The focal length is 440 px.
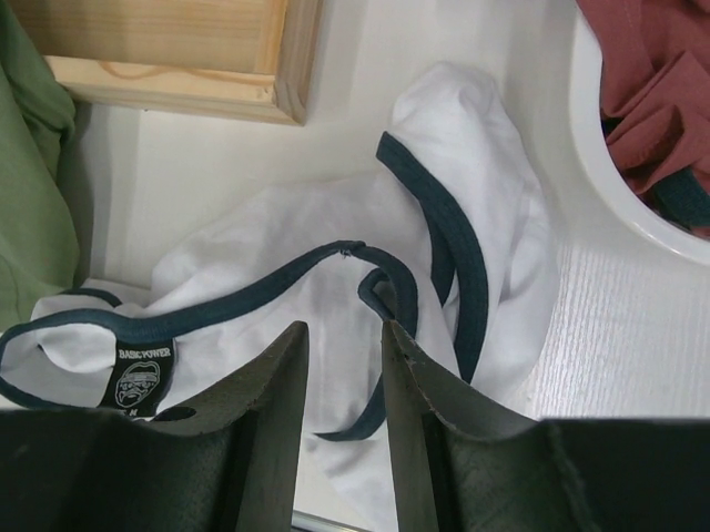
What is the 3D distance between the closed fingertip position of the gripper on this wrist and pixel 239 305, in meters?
0.097

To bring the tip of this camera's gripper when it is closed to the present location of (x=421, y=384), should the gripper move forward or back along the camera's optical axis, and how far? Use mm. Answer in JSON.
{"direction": "back", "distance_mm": 58}

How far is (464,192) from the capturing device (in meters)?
0.236

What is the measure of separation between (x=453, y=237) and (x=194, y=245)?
0.148 meters

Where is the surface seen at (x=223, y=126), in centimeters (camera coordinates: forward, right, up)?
(31.5, -9.6, 10.4)

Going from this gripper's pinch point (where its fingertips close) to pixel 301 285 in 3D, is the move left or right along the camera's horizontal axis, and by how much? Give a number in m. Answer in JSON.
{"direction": "left", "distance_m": 0.025}

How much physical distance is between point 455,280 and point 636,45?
13.6cm

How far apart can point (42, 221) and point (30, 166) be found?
0.037 m

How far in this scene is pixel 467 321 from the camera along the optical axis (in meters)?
0.248

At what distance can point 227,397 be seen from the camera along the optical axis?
8.3 cm

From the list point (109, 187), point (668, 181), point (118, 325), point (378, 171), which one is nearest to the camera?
point (668, 181)

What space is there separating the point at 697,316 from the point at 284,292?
23.4 cm

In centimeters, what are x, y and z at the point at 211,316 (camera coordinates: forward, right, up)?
(22.8, -7.5, -2.5)

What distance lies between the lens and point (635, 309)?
0.254 meters

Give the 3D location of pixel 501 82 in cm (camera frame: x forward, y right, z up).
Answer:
(26.7, 9.1, 11.6)

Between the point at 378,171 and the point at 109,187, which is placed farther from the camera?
the point at 109,187

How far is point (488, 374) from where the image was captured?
0.249 metres

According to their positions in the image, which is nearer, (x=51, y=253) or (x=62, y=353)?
(x=62, y=353)

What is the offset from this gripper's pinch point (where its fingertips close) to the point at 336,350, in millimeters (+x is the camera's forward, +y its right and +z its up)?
(91, -6, -25)

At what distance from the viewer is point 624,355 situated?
25.6 centimetres

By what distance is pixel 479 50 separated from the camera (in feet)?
0.882

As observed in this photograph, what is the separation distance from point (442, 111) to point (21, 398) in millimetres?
300

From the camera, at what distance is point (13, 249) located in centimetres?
30.6

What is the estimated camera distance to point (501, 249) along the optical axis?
24.2cm

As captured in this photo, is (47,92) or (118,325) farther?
(47,92)

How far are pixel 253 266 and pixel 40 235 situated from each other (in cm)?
17.9

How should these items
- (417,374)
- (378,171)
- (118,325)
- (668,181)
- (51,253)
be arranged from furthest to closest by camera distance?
(51,253)
(378,171)
(118,325)
(668,181)
(417,374)
